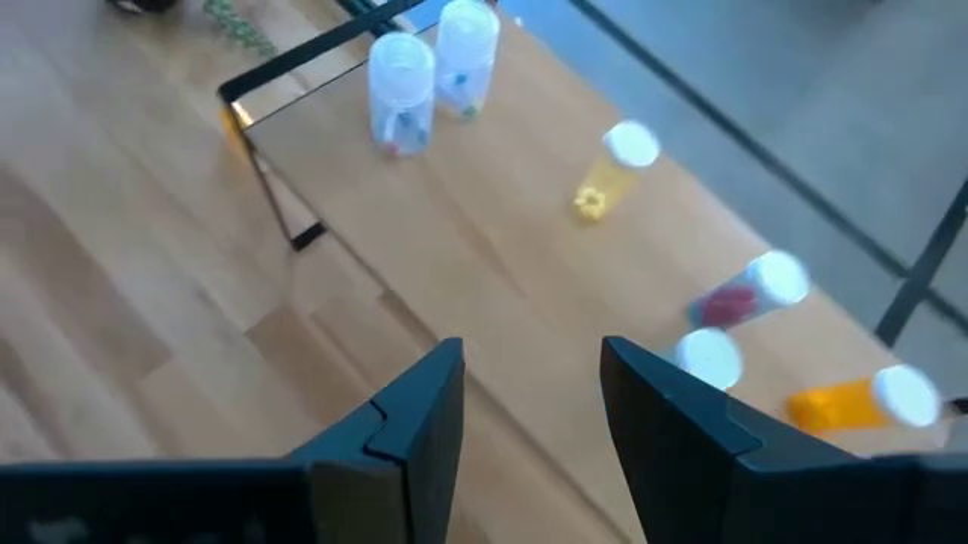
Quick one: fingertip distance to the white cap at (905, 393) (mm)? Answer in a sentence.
Measured from the fingertips, the white cap at (905, 393) is 204 mm away.
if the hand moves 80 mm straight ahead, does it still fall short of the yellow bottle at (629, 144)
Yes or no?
Yes
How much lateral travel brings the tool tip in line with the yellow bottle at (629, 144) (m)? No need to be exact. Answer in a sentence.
To line the gripper up with the yellow bottle at (629, 144), it needs to move 0.06 m to the right.
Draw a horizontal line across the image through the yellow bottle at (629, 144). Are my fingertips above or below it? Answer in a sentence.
The fingertips appear below the yellow bottle at (629, 144) in the image.
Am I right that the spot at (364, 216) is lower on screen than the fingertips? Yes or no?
No.
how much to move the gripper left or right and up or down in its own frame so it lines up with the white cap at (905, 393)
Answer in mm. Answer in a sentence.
To line the gripper up with the white cap at (905, 393) in its own frame, it should move 171 mm to the right and 70 mm down.
